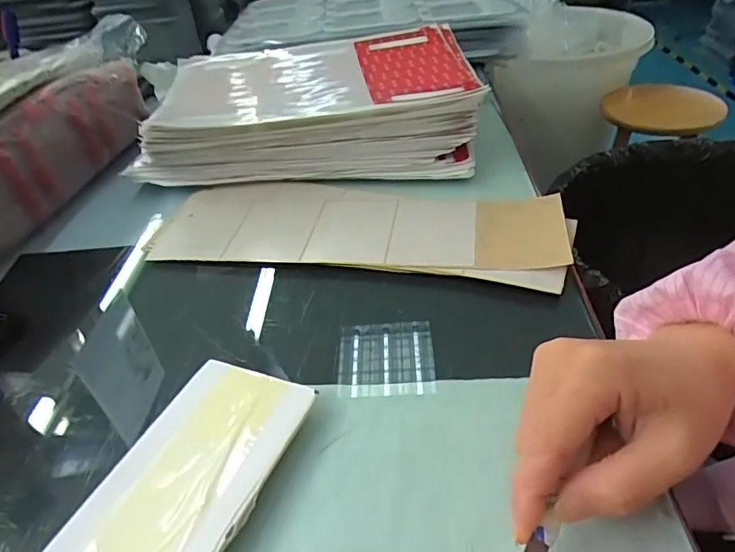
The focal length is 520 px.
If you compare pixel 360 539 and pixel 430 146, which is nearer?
pixel 360 539

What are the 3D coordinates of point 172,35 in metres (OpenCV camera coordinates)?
(-0.303, -0.373, 0.811)

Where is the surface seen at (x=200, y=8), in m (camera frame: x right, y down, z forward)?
(-0.271, -0.432, 0.847)

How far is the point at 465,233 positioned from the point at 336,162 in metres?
0.151

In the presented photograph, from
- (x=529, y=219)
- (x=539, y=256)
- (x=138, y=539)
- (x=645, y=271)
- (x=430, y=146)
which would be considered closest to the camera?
(x=138, y=539)

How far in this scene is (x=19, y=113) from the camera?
0.484 metres

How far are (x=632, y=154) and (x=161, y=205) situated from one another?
0.782m

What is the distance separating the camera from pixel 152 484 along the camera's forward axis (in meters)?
0.268

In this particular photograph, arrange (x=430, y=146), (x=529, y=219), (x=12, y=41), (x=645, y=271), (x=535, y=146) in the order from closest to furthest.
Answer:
(x=529, y=219)
(x=430, y=146)
(x=12, y=41)
(x=645, y=271)
(x=535, y=146)

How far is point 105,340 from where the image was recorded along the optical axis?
1.163 m

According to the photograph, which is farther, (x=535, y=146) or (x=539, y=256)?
(x=535, y=146)

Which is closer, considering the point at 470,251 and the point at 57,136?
the point at 470,251

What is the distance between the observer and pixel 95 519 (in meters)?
0.257

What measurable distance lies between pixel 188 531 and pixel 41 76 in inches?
18.95

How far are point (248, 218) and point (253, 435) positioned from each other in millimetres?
239

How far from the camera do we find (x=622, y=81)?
5.019ft

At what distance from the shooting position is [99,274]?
0.569 metres

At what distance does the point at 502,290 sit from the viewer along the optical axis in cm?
36.8

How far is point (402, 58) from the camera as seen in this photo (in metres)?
0.567

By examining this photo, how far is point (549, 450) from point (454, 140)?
0.327 metres

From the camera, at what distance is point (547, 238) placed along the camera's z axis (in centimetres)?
39.8

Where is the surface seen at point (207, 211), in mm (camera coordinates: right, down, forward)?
(-151, -61, 494)

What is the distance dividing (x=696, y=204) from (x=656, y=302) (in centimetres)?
78.0
